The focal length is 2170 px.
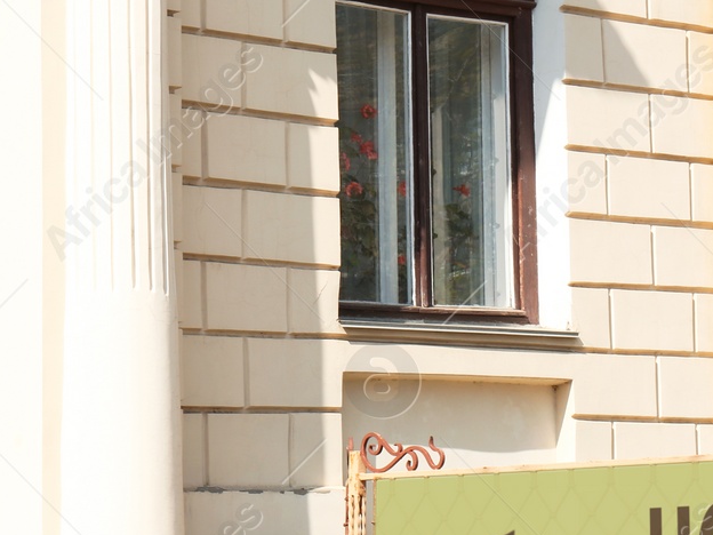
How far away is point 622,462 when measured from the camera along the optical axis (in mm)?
7800

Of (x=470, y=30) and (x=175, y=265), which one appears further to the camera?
(x=470, y=30)

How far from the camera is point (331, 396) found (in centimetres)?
1023

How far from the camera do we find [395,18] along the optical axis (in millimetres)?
11242

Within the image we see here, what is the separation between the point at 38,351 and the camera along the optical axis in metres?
9.00

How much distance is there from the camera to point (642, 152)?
38.3 ft

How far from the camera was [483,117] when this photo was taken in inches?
456

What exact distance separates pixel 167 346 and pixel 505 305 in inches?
111

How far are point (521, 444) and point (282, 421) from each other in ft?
5.36

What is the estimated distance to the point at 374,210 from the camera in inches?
433

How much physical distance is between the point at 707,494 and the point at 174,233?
9.29 feet

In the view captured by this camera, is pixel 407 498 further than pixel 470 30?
No

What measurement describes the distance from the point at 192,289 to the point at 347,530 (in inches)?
63.5

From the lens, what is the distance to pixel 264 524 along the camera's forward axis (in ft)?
32.4

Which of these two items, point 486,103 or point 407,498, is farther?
point 486,103

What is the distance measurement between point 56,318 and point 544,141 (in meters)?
3.42

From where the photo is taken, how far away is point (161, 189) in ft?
30.0

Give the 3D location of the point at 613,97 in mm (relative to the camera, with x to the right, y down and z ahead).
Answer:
(1349, -898, 11582)

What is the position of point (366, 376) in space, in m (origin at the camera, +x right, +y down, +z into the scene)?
(0.04, 0.52, 10.49)

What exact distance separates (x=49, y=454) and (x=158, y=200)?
1155 millimetres

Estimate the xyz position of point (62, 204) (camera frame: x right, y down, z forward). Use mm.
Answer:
(-1240, -265, 9095)
